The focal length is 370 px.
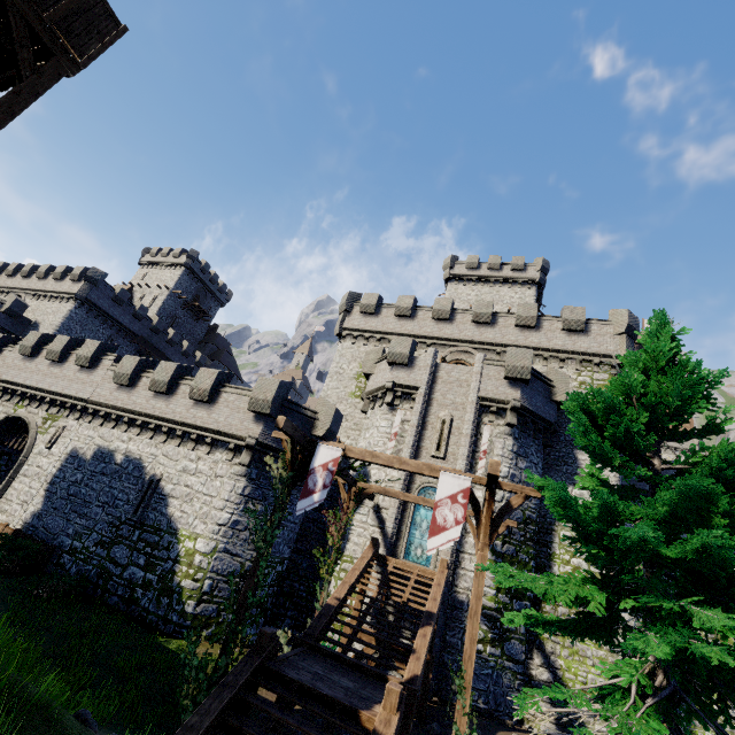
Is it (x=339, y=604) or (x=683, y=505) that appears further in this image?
(x=339, y=604)

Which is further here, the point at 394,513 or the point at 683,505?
the point at 394,513

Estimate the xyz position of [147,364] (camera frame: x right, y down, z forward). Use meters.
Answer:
(-13.64, -0.18, 22.80)

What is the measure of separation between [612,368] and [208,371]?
2474 cm

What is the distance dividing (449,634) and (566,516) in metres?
13.2

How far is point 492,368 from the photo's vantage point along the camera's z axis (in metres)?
21.4

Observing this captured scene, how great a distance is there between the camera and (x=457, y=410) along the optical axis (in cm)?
2111

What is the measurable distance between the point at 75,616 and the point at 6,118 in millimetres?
16482

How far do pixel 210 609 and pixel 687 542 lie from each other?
17.5 m

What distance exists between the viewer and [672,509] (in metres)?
6.12

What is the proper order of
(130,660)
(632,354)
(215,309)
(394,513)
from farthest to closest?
(215,309)
(394,513)
(130,660)
(632,354)

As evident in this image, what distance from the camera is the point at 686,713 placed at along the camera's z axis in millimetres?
5148

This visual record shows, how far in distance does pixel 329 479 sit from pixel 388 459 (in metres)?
1.81

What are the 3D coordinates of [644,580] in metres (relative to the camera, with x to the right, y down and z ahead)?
(4.46, 3.43, 5.91)

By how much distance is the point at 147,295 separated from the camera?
57.1 meters

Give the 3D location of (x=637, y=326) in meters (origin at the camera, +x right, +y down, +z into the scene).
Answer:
(17.90, -2.70, 24.33)

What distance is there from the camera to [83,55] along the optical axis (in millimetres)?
9828

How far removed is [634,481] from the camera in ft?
88.4

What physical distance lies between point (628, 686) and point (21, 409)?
107ft

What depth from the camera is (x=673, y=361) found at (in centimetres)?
819

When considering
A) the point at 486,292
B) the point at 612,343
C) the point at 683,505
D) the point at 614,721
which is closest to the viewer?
the point at 614,721

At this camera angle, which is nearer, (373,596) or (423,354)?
(373,596)

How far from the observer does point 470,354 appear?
26641mm
